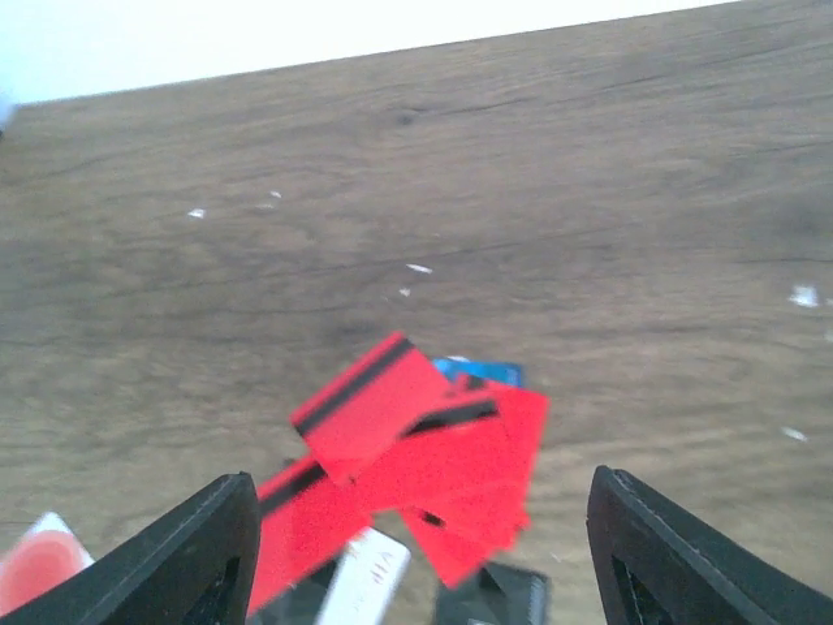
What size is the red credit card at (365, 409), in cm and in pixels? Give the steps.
Physical span ≈ 8.6 cm
Edge pixels: (313, 455), (425, 357)
Apparent span = √((425 - 313)² + (455 - 357)²) = 149 px
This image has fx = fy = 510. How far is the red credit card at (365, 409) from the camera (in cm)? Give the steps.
Depth = focal length × physical span / apparent span = 510 × 8.6 / 149 = 29.4 cm
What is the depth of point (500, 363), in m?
0.304
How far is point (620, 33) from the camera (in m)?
0.428
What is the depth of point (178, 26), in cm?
42.7
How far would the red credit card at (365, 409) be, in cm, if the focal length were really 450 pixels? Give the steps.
Depth = focal length × physical span / apparent span = 450 × 8.6 / 149 = 26.0 cm
